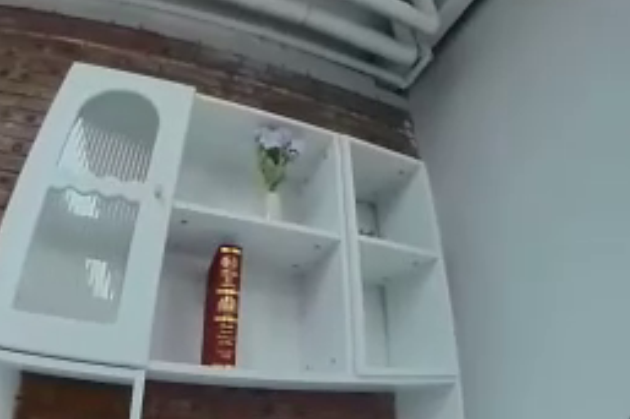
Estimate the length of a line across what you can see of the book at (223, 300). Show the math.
Physical size ≈ 25.3 cm
Edges: (218, 367), (227, 247)
Size in pixels = √((227 - 218)² + (367 - 247)²) = 120 px
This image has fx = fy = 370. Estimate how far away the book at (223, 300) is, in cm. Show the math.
Depth = focal length · physical size / size in pixels = 370 · 25.3 / 120 = 78.0 cm
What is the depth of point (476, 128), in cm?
126.5
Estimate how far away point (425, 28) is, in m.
1.255
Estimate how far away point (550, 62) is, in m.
0.976
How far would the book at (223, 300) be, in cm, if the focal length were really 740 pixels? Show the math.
Depth = focal length · physical size / size in pixels = 740 · 25.3 / 120 = 156.0 cm
